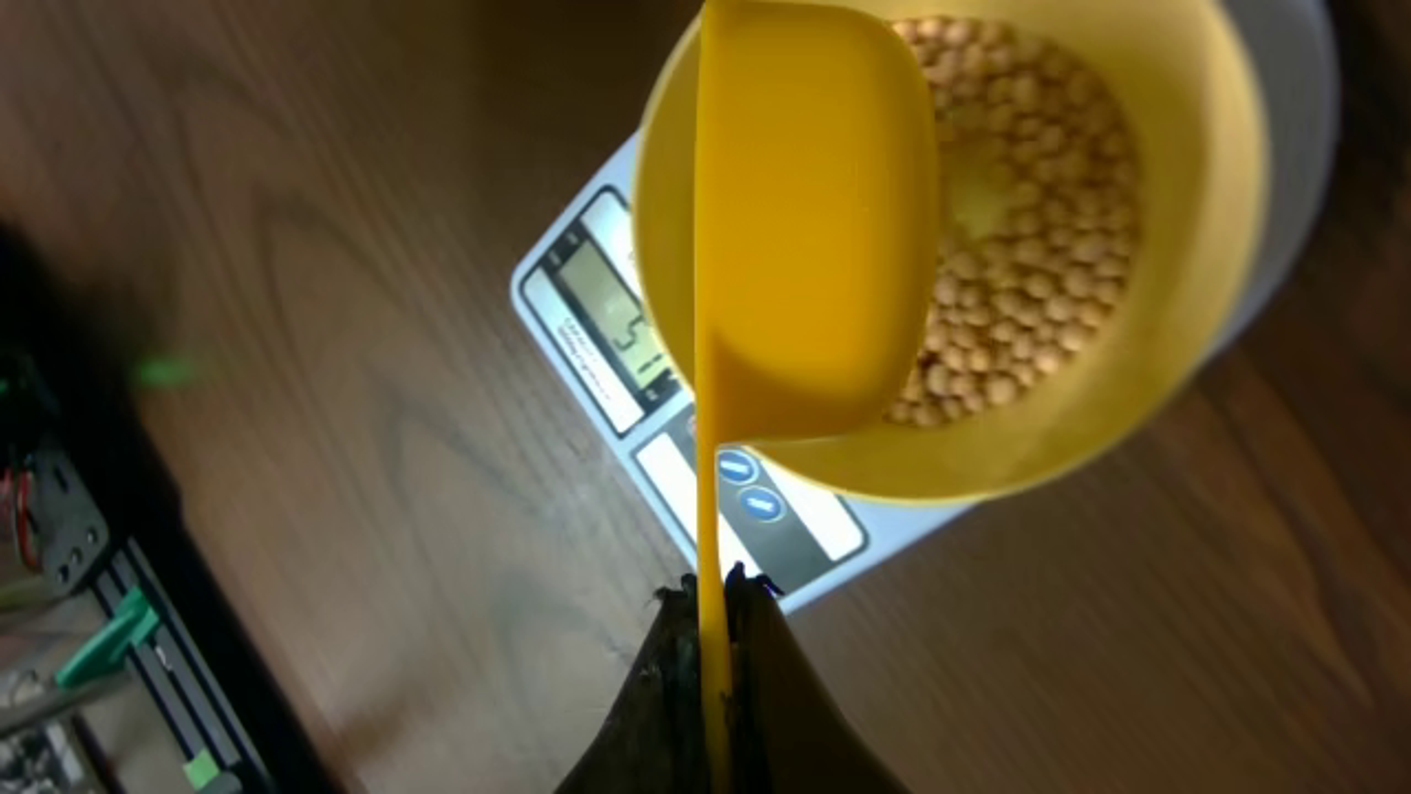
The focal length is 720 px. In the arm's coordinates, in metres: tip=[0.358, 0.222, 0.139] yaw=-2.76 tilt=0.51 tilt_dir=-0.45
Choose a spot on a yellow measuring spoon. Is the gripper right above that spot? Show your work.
Yellow measuring spoon: pixel (805, 221)
Going straight down, the gripper lands at: (853, 488)
Offset right in the image: about 0.010 m, after correcting for the viewing angle (in raw pixels, the point is left of the landing spot)
Offset up in the image: about 0.059 m
Image right, in the arm's axes = (cos(yaw), sin(yaw)) = (cos(-2.76), sin(-2.76)) = (-0.928, -0.372)
Image up, in the arm's axes = (-sin(yaw), cos(yaw)) = (0.372, -0.928)
Move = offset right * image right + offset up * image up = 0.010 * (-0.928, -0.372) + 0.059 * (0.372, -0.928) = (0.013, -0.058) m
Goal = tip + move = (0.358, 0.222) + (0.013, -0.058) = (0.371, 0.164) m
Distance to move = sqrt(0.013^2 + (-0.058)^2) = 0.059 m
Lined up (within 0.02 m)? 0.059 >= 0.02, so no
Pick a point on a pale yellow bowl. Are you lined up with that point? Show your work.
Pale yellow bowl: pixel (1235, 221)
Going straight down, the gripper lands at: (853, 488)
Offset right in the image: about 0.076 m
Offset up in the image: about 0.064 m
Image right, in the arm's axes = (cos(yaw), sin(yaw)) = (cos(-2.76), sin(-2.76)) = (-0.928, -0.372)
Image up, in the arm's axes = (-sin(yaw), cos(yaw)) = (0.372, -0.928)
Move = offset right * image right + offset up * image up = 0.076 * (-0.928, -0.372) + 0.064 * (0.372, -0.928) = (-0.047, -0.088) m
Goal = tip + move = (0.358, 0.222) + (-0.047, -0.088) = (0.311, 0.134) m
Distance to move = sqrt((-0.047)^2 + (-0.088)^2) = 0.100 m
Lined up (within 0.02 m)? 0.100 >= 0.02, so no
